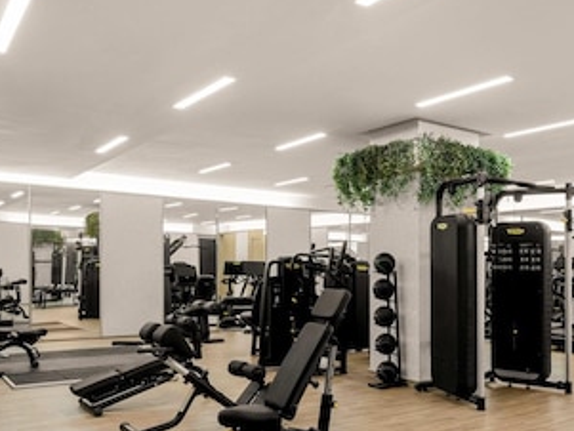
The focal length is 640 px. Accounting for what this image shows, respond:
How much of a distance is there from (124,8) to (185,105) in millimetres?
2502

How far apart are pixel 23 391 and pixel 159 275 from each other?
5719 mm

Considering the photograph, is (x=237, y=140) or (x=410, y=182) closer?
(x=410, y=182)

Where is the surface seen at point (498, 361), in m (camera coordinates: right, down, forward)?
(2.26, 1.56, 6.46)

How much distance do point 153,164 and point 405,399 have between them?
261 inches

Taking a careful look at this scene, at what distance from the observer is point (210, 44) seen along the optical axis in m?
5.00

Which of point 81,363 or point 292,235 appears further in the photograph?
point 292,235

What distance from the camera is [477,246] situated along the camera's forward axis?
5.54 m

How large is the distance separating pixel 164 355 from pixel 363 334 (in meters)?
4.59

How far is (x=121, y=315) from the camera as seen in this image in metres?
12.1

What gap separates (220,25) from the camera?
15.1 ft

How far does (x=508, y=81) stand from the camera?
5526 millimetres

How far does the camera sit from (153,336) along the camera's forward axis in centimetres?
475

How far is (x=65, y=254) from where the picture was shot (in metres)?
17.1

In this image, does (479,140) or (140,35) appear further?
(479,140)

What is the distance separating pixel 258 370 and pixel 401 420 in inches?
63.6

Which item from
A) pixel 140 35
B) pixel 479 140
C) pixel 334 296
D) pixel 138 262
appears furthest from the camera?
pixel 138 262

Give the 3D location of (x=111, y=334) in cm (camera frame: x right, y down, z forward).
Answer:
(-302, 216, 1197)

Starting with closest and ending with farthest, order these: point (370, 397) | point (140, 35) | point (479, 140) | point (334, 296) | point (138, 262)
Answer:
point (334, 296) < point (140, 35) < point (370, 397) < point (479, 140) < point (138, 262)

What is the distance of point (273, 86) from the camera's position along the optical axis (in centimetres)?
616

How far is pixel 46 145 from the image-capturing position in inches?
365

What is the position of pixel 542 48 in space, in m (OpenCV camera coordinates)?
(1.93, -1.26, 4.72)

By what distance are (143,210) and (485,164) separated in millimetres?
7306
